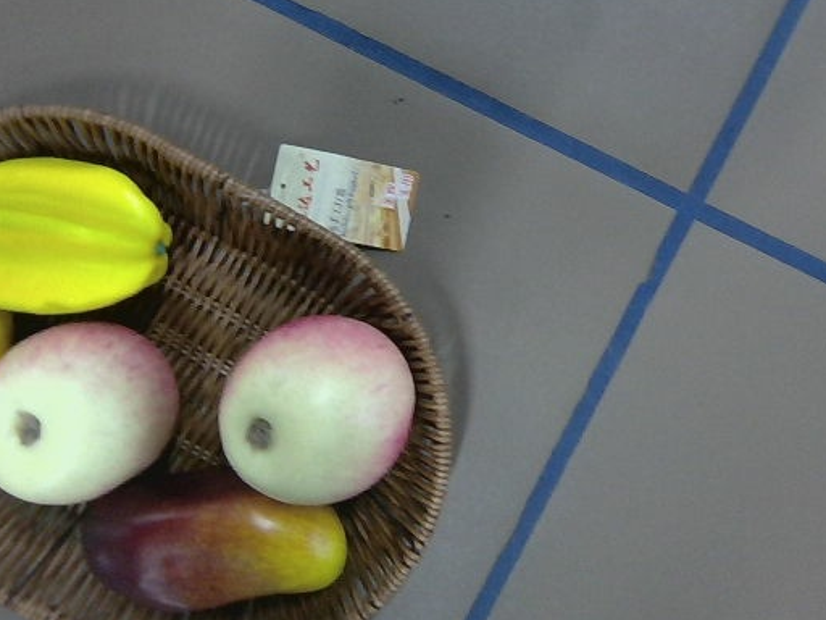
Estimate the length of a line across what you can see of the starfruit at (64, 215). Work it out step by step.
True size ≈ 6.9 cm
Edge pixels: (64, 160), (64, 312)
Size in pixels = 312 − 160 = 152 px
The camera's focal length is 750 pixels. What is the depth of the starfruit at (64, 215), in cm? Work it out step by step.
Distance = focal length × true size ÷ size in pixels = 750 × 6.9 ÷ 152 = 34.0 cm
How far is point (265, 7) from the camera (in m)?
0.39
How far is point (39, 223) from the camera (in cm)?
32.0
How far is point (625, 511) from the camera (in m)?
0.39
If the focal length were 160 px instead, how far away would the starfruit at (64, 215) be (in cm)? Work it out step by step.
Distance = focal length × true size ÷ size in pixels = 160 × 6.9 ÷ 152 = 7.3 cm
